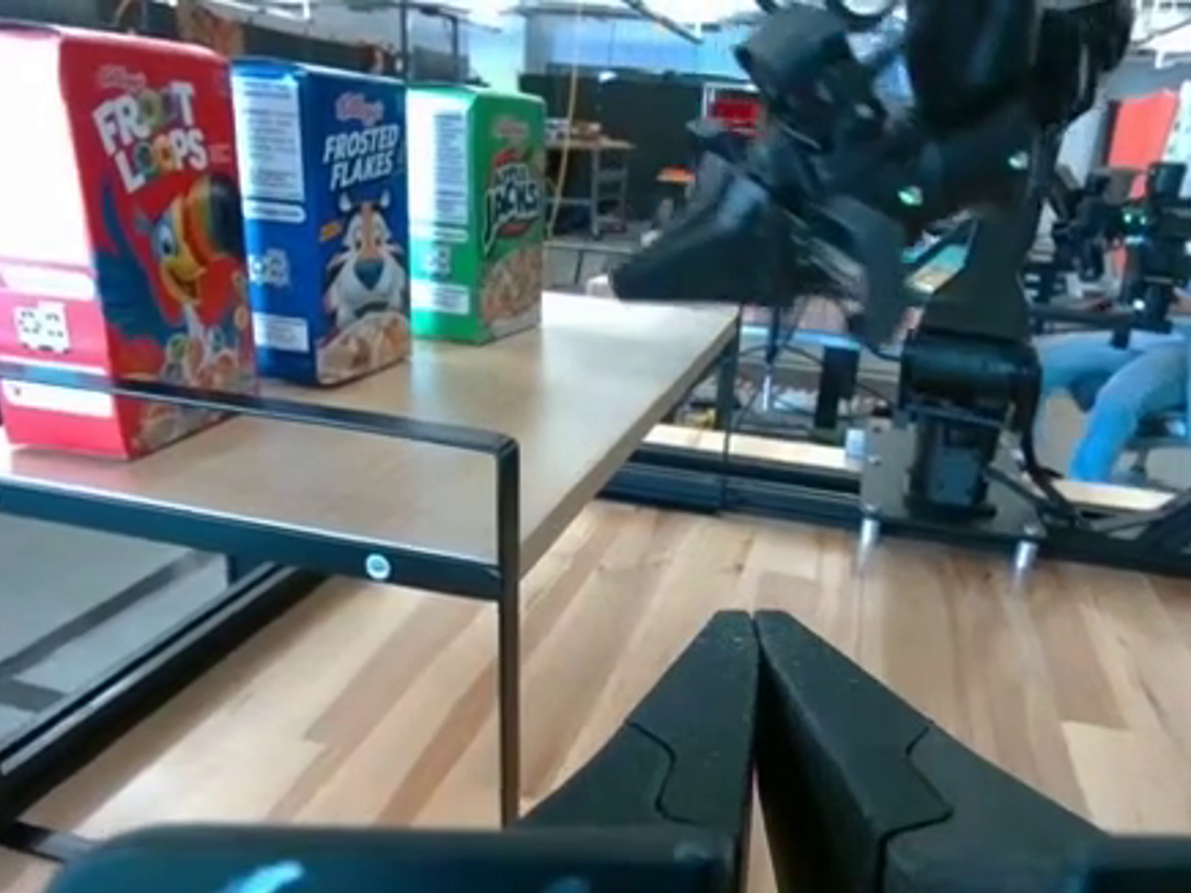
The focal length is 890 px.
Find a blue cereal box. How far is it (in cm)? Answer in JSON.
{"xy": [318, 113], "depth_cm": 32.5}
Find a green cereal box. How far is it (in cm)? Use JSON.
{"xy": [475, 146], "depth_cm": 42.2}
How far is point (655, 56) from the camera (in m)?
4.232
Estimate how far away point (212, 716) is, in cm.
39.6
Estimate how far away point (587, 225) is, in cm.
438.6
